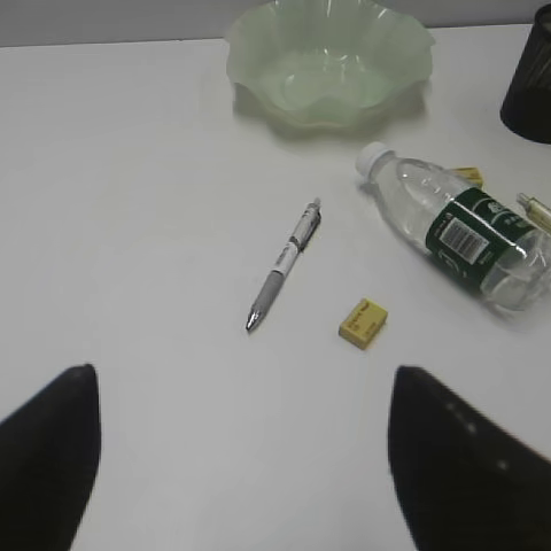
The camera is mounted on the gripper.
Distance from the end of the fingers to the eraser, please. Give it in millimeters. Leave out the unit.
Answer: 296
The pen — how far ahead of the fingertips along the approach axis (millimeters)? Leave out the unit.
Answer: 308
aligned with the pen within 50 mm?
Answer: Nope.
